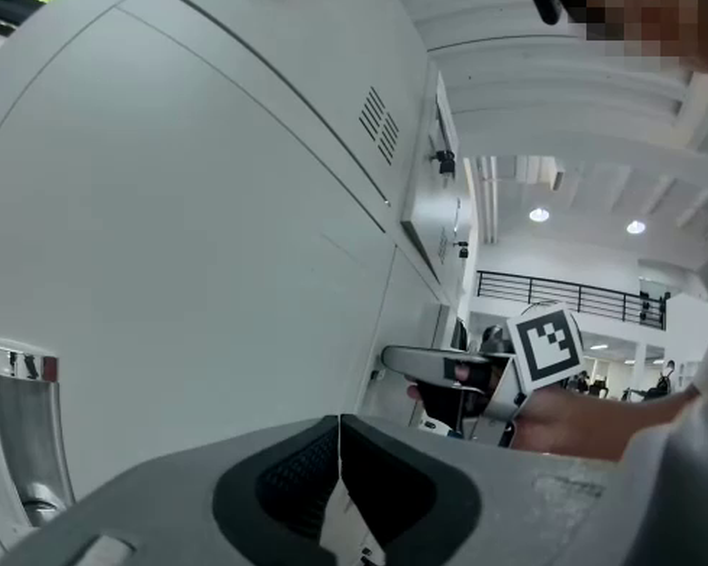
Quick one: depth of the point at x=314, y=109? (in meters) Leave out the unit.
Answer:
0.137
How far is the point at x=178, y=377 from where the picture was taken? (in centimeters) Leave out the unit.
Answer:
7.9
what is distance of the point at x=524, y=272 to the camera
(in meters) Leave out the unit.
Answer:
5.116
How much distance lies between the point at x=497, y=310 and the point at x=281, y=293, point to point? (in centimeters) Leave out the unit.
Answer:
664.9
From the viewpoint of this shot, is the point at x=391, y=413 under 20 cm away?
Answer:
No.
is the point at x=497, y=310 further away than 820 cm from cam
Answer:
No.
